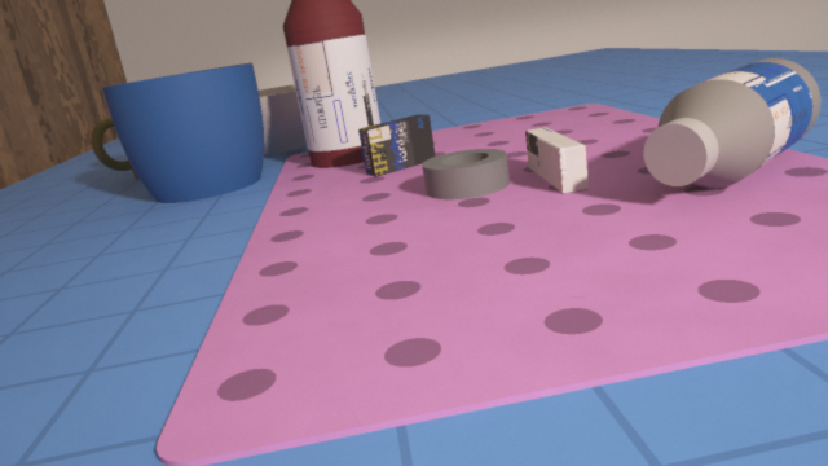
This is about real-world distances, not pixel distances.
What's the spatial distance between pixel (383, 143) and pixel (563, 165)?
166 mm
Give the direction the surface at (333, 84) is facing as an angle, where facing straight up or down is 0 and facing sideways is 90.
90°
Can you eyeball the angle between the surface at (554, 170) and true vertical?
0°
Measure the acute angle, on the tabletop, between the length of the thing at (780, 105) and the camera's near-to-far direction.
49°
